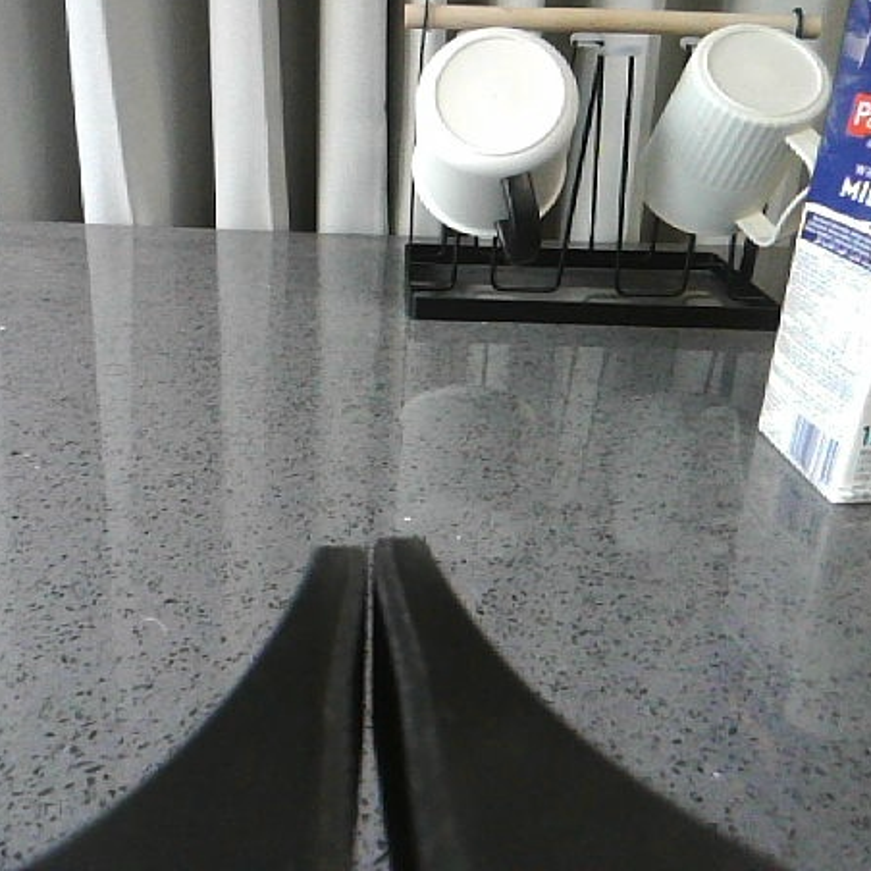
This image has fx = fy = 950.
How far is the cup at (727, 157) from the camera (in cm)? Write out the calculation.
Actual size ≈ 11.5 cm
Endpoints: (709, 233), (761, 26)
Size in pixels = √((761 - 709)² + (233 - 26)²) = 213 px
Depth = focal length × actual size / size in pixels = 950 × 11.5 / 213 = 51.3 cm
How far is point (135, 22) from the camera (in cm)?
71.3
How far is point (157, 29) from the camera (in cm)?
72.6
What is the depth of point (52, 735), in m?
0.25
